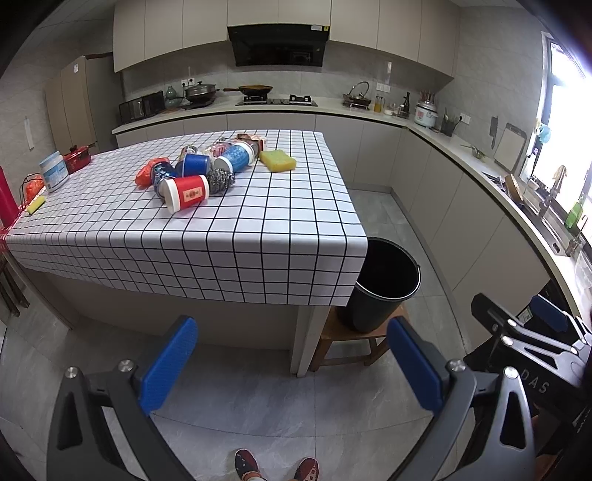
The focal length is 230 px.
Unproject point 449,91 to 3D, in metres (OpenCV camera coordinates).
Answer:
(1.692, -1.689, 1.446)

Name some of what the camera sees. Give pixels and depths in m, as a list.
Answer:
- red paper cup (186, 192): 0.376 m
- checked-cloth table (229, 237): 0.354 m

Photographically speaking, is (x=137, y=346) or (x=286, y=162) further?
(x=137, y=346)

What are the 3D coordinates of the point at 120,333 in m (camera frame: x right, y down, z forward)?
(-1.025, 0.496, 1.032)

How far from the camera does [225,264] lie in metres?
0.386

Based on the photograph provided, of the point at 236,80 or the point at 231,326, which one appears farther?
the point at 236,80

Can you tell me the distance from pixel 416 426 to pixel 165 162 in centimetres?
144.7

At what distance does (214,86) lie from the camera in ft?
5.707

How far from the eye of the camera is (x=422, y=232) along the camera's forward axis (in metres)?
1.604

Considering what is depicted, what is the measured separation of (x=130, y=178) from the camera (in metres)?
0.536

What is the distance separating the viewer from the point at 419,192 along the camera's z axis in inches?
63.00

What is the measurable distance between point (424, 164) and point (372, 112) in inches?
30.74

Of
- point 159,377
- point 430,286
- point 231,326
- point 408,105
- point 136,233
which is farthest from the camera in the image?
point 408,105

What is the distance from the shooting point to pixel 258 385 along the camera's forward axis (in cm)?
93.4

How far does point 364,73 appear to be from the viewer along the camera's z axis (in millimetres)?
1733

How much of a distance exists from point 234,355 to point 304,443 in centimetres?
56.5

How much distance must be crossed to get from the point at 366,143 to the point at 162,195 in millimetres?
1941

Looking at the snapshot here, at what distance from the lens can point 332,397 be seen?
0.893 metres
